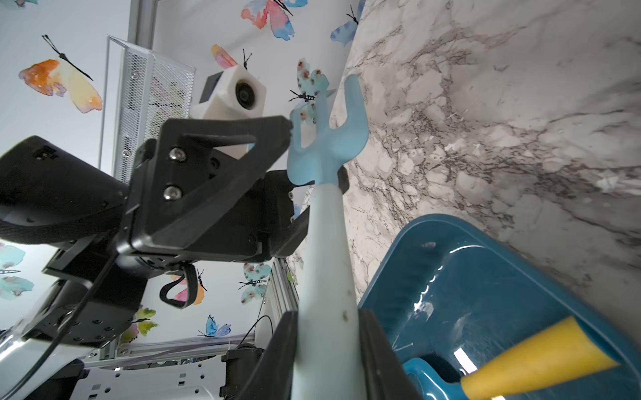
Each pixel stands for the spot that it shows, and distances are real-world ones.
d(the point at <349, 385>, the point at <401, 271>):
180 mm
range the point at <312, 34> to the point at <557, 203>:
552 mm
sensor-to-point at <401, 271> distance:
227 mm
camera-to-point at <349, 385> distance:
63 mm
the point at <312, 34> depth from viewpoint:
528 mm
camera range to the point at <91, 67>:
427 mm
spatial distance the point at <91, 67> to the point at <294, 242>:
566 mm
